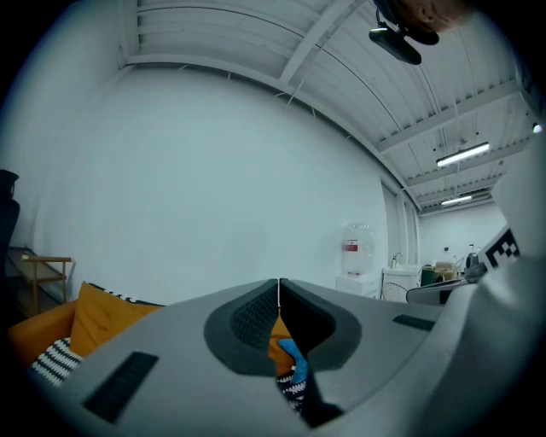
> Between pixel (229,151) and pixel (329,284), how far is it?
A) 2245 millimeters
B) 1352 millimeters
B) 1352 millimeters
> pixel (177,130) further from lens than pixel (329,284)
A) Yes
B) No
B) No
> Based on this photo, what's the distance between pixel (251,179) and pixel (177,130)?
A) 994 millimeters
B) 670 millimeters
B) 670 millimeters
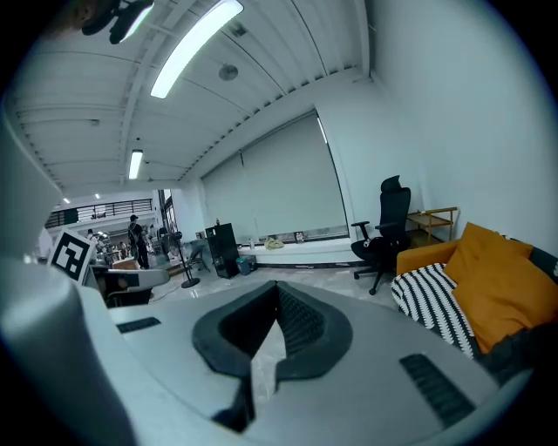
> Between pixel (255,229) and pixel (209,242), how far is it?
A) 1828 millimeters
B) 963 millimeters
B) 963 millimeters
> pixel (223,197) further from lens than pixel (214,260)
A) No
B) Yes
B) Yes
> Based on this photo, what's the distance between pixel (253,269) and pixel (210,279)?
A) 1498 millimeters
B) 372 millimeters
C) 592 millimeters
D) 942 millimeters
D) 942 millimeters
